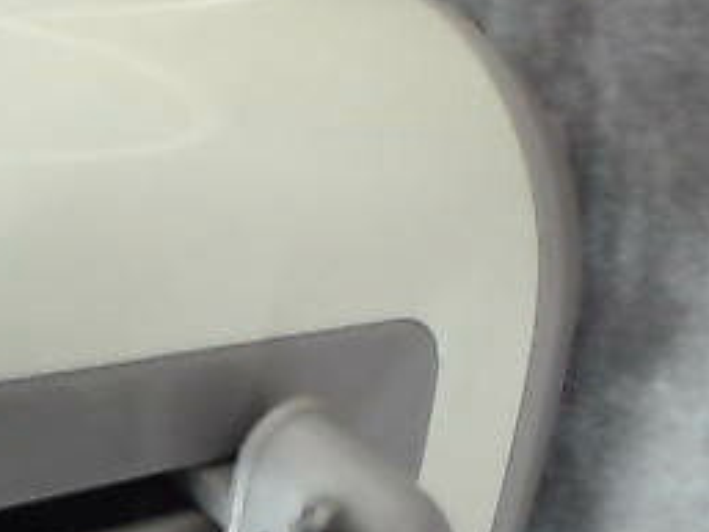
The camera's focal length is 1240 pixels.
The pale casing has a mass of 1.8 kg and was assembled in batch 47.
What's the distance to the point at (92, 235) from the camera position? 12.6 centimetres
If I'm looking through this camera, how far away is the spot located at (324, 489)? 13.1 centimetres
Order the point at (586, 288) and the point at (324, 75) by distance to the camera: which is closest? The point at (324, 75)
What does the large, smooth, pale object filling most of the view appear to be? It appears to be the casing of a device or appliance, though its exact type is not clear.
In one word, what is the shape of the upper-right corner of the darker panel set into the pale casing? Rounded
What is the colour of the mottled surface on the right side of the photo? The mottled surface is grey.
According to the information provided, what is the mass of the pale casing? 1.8 kg
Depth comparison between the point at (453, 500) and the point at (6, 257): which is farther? The point at (453, 500)
